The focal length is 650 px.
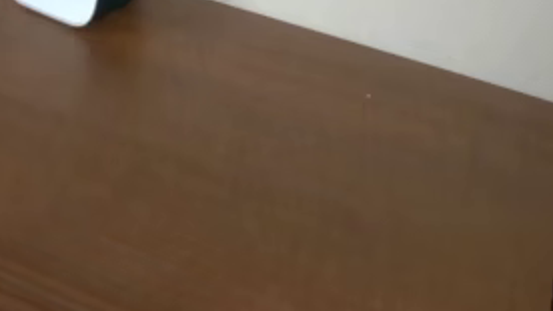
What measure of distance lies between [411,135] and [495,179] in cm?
6.6

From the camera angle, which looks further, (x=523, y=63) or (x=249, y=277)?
(x=523, y=63)

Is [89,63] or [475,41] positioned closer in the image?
[89,63]

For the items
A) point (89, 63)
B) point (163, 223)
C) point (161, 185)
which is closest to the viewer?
point (163, 223)

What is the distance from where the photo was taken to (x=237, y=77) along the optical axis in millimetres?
512

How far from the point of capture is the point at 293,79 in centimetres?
53.1

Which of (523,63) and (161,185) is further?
(523,63)

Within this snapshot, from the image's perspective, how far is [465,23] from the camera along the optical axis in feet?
1.938

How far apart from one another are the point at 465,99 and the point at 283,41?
0.541 feet

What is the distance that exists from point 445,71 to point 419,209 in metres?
0.224

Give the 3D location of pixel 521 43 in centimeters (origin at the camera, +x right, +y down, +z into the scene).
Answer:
(21.6, -10.1, 59.1)

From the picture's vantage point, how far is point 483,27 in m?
0.590

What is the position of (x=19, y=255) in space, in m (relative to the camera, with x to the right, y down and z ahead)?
(-0.126, 0.049, 0.314)

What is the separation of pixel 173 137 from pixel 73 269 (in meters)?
0.133

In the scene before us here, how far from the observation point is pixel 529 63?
60.0 centimetres

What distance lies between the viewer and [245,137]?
44.7 cm

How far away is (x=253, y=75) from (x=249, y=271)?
216 mm

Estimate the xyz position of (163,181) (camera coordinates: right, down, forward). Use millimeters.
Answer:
(-68, 15, 387)

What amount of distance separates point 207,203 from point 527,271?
19.2 cm

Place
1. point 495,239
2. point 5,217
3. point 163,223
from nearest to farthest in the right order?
point 5,217
point 163,223
point 495,239

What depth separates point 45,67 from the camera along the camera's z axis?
45.6 centimetres

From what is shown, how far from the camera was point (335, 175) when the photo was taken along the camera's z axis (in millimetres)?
437

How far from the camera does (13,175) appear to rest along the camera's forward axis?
35.9 cm
